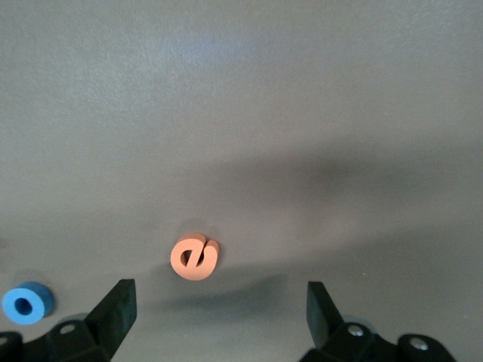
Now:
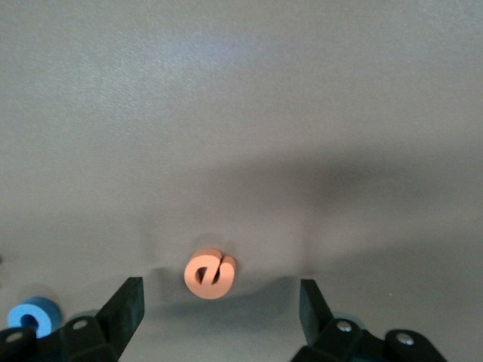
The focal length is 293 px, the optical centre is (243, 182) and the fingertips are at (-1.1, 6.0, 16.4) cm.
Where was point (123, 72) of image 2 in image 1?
[109, 65]
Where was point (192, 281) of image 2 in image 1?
[177, 264]
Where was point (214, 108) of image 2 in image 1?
[197, 99]
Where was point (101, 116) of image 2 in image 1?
[89, 108]
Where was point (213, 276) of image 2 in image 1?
[197, 258]
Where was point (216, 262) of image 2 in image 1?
[201, 246]
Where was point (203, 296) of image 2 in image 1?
[189, 277]
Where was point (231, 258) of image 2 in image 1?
[214, 241]
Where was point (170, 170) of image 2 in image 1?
[156, 159]
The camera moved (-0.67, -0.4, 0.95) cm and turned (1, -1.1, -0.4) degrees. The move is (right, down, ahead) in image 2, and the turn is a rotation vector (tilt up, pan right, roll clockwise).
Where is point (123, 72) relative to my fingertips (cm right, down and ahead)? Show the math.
Same point in image 1: (109, 65)
Lens distortion: small
With the camera's turn undone = (109, 65) rotated by (-1, 1.1, 0.4) degrees = (117, 71)
Disparity in x = 117 - 123 = -6 px, too small to triangulate
Depth ≈ 14.4 cm
Right of the camera = (x - centre x) × depth / focal length = (123 - 243) × 14.4 / 293 = -5.9 cm
Down from the camera = (y - centre y) × depth / focal length = (72 - 182) × 14.4 / 293 = -5.4 cm
Offset = (right, down, depth) - fingertips = (-5.9, -5.4, 14.4) - (-1.1, 6.0, 16.4) = (-4.8, -11.4, -2.0) cm
If I closed now, would that point be between the fingertips? no
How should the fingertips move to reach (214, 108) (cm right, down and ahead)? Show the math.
Same point in image 1: (197, 99)
Lens distortion: small, but the point shifts too little to triangulate reliably
Depth ≈ 14.4 cm
Right of the camera = (x - centre x) × depth / focal length = (214 - 243) × 14.4 / 293 = -1.4 cm
Down from the camera = (y - centre y) × depth / focal length = (108 - 182) × 14.4 / 293 = -3.6 cm
Offset = (right, down, depth) - fingertips = (-1.4, -3.6, 14.4) - (-1.1, 6.0, 16.4) = (-0.3, -9.6, -2.0) cm
If I closed now, would that point be between the fingertips? no
